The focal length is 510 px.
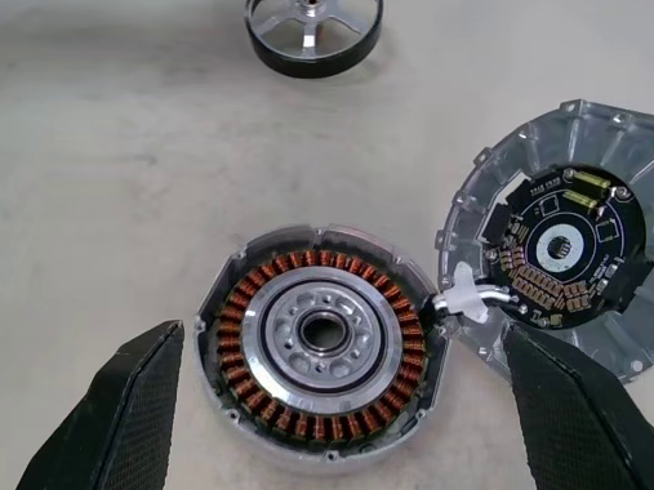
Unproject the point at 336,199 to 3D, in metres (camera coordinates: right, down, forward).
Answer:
(0.004, -0.022, 0.247)

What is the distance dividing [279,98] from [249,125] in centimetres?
2.7

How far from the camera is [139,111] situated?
25.9 cm

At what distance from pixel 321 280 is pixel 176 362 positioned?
97mm

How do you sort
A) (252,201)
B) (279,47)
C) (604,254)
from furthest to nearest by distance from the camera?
(279,47), (252,201), (604,254)

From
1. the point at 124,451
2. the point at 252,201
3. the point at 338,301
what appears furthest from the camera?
the point at 252,201

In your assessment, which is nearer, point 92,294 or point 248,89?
point 92,294

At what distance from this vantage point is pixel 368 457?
0.514 feet

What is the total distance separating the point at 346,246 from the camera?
8.04 inches

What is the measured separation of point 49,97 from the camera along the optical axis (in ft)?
0.834

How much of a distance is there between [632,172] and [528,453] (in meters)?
0.090

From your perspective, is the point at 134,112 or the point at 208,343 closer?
the point at 208,343

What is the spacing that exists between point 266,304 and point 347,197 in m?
0.085

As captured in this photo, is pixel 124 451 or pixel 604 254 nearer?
pixel 124 451

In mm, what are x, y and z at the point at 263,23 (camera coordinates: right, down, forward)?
(-36, -123, 284)

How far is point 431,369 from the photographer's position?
0.177 metres

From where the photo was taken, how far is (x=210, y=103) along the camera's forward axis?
27.0cm

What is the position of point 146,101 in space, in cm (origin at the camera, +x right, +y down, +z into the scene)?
(-9.5, -7.6, 26.3)

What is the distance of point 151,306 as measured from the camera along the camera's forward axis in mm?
201

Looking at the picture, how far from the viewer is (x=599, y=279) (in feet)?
0.496

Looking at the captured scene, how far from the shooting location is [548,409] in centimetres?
8.9

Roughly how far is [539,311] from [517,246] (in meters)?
0.023

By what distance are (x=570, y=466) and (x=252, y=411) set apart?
0.107 metres
